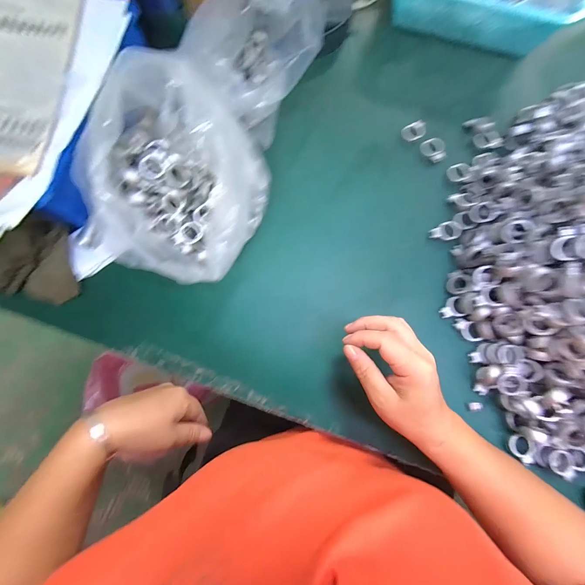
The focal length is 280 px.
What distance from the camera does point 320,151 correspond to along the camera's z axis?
15.85 inches

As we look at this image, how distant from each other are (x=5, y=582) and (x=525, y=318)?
1.675 ft

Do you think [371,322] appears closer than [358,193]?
Yes

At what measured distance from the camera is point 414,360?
0.770 ft

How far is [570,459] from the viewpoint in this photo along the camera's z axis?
0.970ft

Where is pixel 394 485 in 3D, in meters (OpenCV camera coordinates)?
(0.083, 0.158, 0.226)

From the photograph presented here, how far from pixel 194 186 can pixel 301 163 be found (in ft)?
0.517

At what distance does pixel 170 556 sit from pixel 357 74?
22.43 inches

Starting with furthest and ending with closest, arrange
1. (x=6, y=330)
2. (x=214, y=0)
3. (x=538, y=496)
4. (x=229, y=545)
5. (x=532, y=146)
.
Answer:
1. (x=6, y=330)
2. (x=532, y=146)
3. (x=214, y=0)
4. (x=538, y=496)
5. (x=229, y=545)

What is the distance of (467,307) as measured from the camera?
33.1cm

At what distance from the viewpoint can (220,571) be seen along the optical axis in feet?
0.469

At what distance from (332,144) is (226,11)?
18.9cm

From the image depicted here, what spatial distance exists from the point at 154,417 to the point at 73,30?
436 mm

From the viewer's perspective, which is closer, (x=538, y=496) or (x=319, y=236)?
(x=538, y=496)

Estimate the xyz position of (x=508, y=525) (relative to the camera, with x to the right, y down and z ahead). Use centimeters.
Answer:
(18.1, 19.5, 23.1)

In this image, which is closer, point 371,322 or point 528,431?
point 371,322

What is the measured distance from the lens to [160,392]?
298 millimetres

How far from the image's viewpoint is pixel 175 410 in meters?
0.296

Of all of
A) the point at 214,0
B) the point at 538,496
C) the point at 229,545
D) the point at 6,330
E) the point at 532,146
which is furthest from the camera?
the point at 6,330

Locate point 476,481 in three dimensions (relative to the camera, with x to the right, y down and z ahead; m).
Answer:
(0.161, 0.165, 0.241)

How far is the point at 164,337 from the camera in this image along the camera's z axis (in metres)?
0.348

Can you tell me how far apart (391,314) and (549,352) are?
163 mm

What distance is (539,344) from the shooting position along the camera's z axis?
0.298 m
